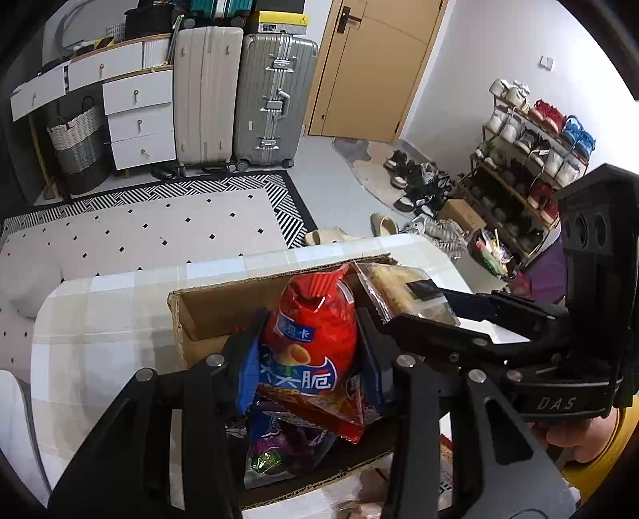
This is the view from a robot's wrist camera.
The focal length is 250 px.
how far is the spot at pixel (307, 292) from the red snack bag @ (312, 338) in real life
(Unit: cm) Round it. Spell it out.
Two centimetres.
How much further from the lens than the spot at pixel (307, 292) is the spot at pixel (173, 278) in cm? Round it. Spell it out.
Twenty centimetres.
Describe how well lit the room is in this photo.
The room is brightly lit, with the pale walls and floor clearly visible.
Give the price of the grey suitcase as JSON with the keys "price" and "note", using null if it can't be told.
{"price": null, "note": "The photo does not show what the suitcase cost."}
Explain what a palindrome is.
A palindrome is a word or phrase that reads the same forwards and backwards, such as "level".
So how far away from us is the red snack bag @ (312, 338) in this picture in cm? Round it. Spell it out.
Nine centimetres.
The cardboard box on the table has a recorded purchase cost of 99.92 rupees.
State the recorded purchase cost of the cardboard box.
The recorded purchase cost of the cardboard box is 99.92 rupees.
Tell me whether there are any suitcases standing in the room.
Yes, large suitcases are standing near the white drawers.
